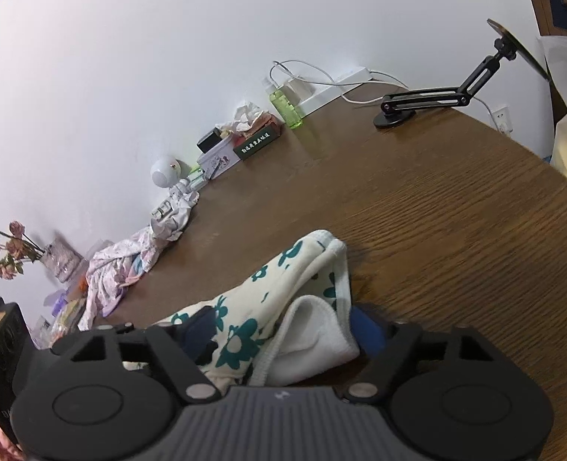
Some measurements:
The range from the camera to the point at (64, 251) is 34.8 inches.
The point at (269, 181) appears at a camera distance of 16.6 inches.
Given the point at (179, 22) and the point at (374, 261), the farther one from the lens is the point at (179, 22).
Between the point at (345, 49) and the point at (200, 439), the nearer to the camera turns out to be the point at (200, 439).
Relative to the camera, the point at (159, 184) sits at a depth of 27.3 inches.
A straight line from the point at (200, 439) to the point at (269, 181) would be 15.7 inches long.
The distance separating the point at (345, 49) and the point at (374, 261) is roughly 22.5 inches.
